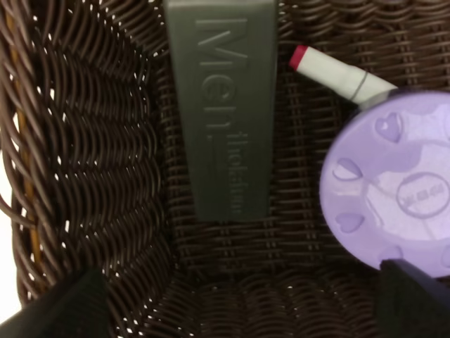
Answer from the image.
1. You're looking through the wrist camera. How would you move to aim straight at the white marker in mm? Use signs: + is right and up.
60, 32
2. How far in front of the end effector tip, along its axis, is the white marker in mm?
114
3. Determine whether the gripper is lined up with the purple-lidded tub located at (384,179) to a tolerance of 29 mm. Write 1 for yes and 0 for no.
0
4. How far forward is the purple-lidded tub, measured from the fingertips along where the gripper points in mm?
50
